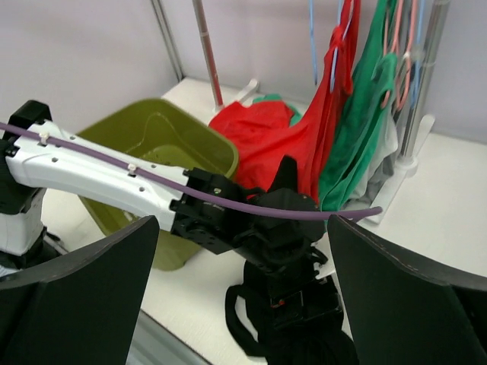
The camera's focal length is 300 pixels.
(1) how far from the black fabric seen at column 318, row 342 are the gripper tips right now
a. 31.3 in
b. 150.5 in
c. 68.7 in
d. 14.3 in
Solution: d. 14.3 in
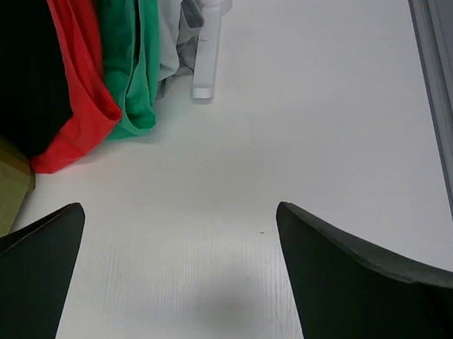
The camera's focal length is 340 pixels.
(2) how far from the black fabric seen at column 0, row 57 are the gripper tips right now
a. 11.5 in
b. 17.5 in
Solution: b. 17.5 in
